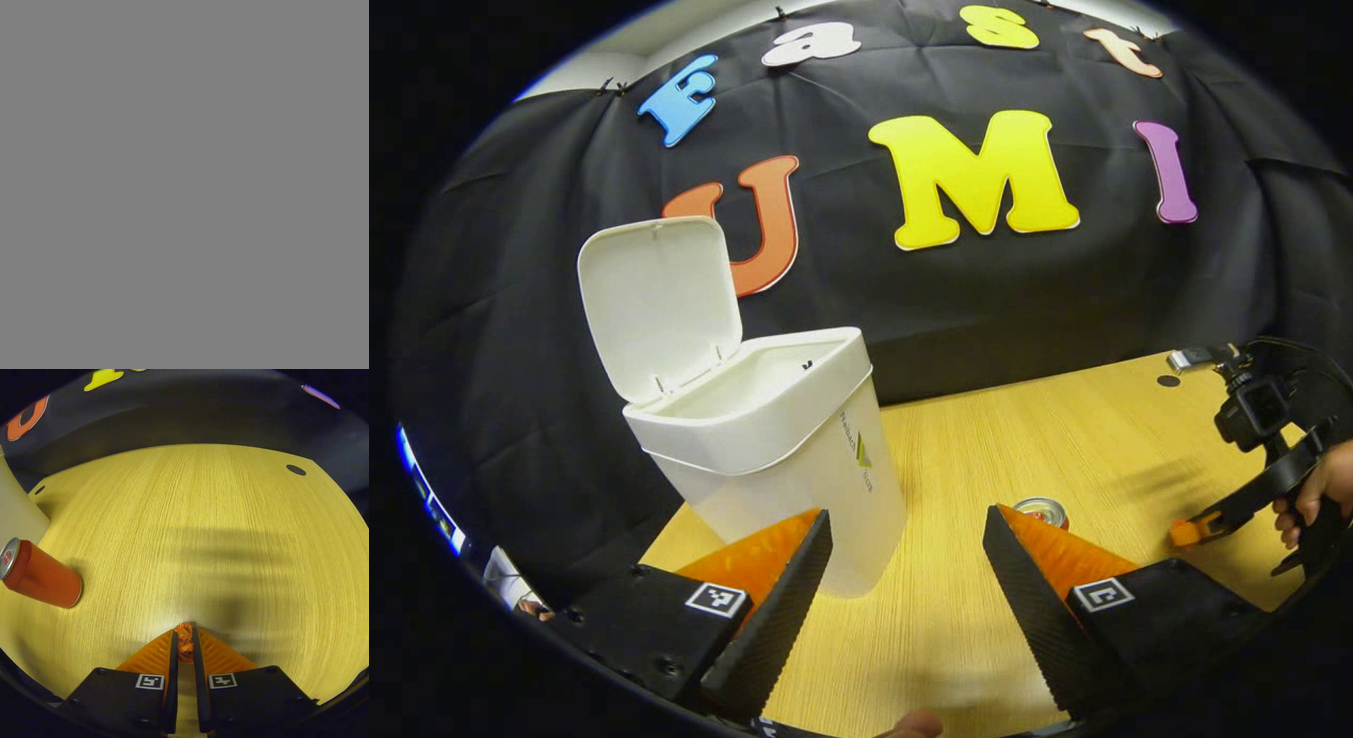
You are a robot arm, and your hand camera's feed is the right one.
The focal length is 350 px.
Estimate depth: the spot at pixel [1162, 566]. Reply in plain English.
5.3 centimetres, roughly.
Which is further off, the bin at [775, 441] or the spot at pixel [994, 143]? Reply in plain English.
Looks like the spot at pixel [994, 143].
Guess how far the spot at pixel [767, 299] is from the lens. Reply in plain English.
60.0 centimetres from the camera.
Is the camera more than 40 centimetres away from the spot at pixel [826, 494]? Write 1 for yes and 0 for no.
0
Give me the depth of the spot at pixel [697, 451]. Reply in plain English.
About 21.6 centimetres from the camera.
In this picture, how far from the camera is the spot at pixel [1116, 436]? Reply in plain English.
I'd say 41.9 centimetres.
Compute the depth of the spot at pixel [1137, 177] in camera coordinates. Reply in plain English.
The spot at pixel [1137, 177] sits about 40.0 centimetres away.
